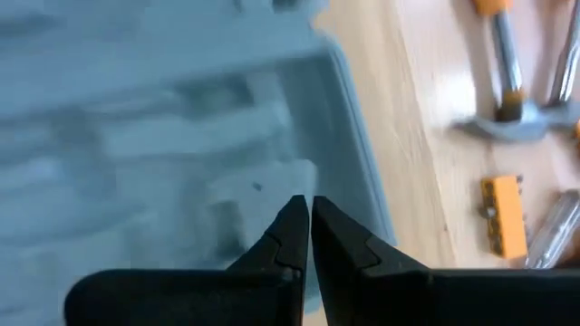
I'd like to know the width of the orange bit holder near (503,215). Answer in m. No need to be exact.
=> Around 0.02 metres across.
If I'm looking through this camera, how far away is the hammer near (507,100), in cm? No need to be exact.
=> It's roughly 18 centimetres from the lens.
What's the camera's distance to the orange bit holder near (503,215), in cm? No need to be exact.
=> 18 centimetres or so.
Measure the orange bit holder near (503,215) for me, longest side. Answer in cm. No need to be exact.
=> 5 centimetres.
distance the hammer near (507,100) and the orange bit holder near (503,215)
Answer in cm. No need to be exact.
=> They're about 7 centimetres apart.
